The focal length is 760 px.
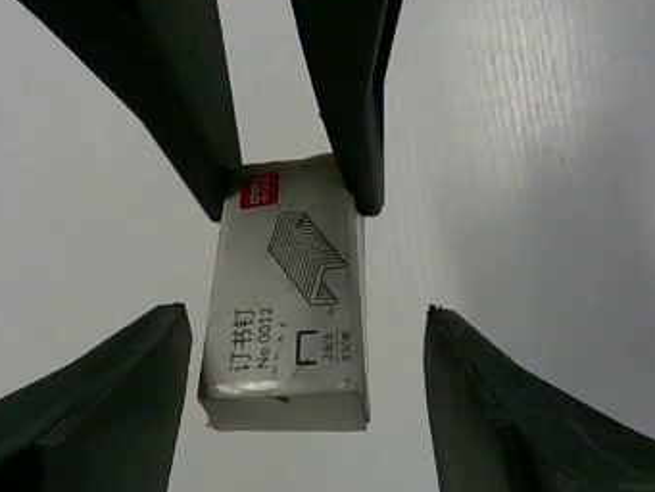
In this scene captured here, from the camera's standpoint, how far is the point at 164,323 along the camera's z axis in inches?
5.38

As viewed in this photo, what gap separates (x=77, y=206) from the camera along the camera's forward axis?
1.597ft

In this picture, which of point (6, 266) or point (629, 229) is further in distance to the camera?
point (6, 266)

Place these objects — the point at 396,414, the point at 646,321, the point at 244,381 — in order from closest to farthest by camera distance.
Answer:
the point at 244,381 → the point at 646,321 → the point at 396,414

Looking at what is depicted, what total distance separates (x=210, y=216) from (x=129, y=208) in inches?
12.62

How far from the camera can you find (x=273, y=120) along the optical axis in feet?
1.45

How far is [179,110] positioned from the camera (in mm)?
140

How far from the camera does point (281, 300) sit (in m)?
0.14

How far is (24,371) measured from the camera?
48.2cm

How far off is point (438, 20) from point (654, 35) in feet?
0.37

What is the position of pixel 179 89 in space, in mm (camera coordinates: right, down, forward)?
(-27, -29, 138)

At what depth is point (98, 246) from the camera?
47.5 cm

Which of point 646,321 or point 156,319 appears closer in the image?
point 156,319

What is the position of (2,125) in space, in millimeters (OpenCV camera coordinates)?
(-226, -84, 523)

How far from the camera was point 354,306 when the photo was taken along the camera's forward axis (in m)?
0.14

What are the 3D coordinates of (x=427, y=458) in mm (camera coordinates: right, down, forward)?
(50, 107, 379)

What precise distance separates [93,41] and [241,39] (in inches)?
13.74

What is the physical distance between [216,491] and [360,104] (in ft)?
1.10

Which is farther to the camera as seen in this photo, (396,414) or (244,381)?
(396,414)

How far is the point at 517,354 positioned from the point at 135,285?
0.23m

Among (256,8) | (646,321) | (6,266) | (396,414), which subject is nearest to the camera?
(646,321)

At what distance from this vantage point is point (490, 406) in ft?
0.31

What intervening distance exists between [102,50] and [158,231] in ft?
1.12
